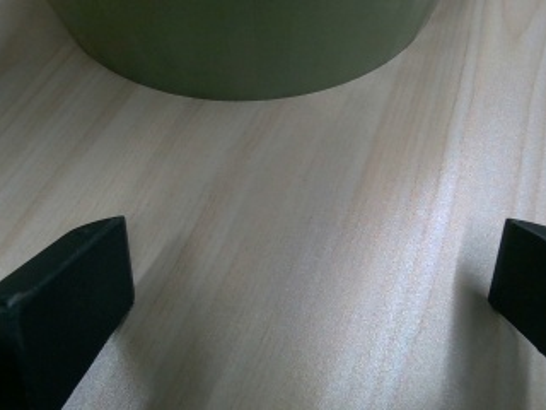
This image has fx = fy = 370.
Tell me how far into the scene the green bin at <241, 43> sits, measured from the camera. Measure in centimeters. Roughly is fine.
Somewhere near 9 cm.
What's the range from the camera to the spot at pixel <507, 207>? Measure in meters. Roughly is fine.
Close to 0.11 m.
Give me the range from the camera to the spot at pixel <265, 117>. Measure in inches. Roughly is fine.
Estimated at 5 in.
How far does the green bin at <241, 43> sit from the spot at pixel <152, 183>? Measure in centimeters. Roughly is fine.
~5 cm
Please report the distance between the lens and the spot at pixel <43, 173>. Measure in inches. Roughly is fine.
Estimated at 5 in.
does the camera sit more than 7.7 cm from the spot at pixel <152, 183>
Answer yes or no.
Yes
